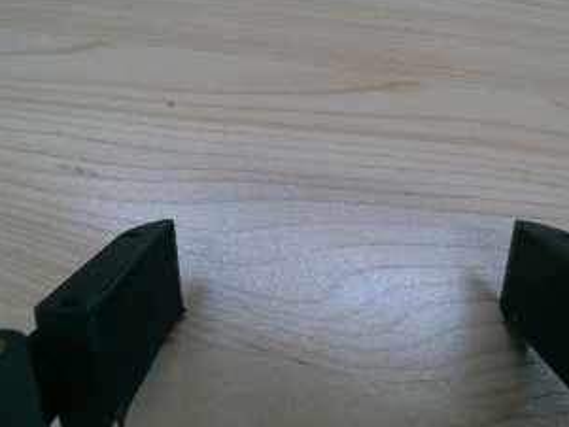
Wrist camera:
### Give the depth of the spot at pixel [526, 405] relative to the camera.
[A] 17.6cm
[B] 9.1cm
[B]

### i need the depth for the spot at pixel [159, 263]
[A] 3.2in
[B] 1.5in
[A]

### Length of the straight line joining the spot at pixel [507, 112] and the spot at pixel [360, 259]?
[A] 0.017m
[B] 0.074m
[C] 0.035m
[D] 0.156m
[B]

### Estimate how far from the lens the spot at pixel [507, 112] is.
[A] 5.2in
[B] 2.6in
[A]

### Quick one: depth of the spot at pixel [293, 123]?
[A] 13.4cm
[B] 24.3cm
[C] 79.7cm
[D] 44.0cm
[A]

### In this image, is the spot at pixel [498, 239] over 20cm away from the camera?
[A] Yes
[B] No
[B]

